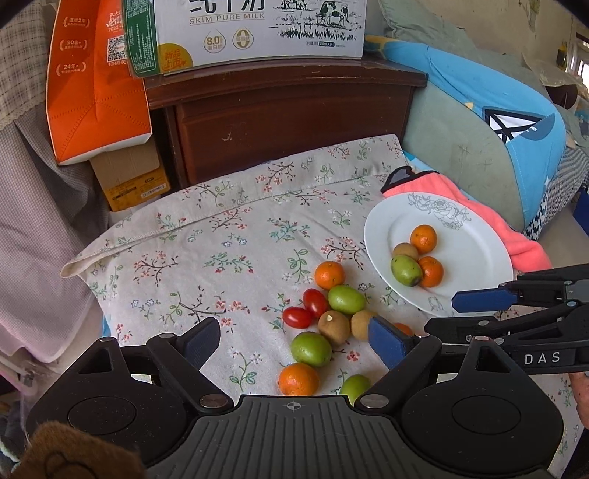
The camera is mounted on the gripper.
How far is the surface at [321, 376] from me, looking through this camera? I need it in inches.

8.4

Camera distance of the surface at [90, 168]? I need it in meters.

0.368

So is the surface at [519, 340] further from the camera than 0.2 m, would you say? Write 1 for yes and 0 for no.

0

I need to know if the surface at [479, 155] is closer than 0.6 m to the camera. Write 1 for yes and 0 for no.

1

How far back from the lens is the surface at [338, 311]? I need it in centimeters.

23.4

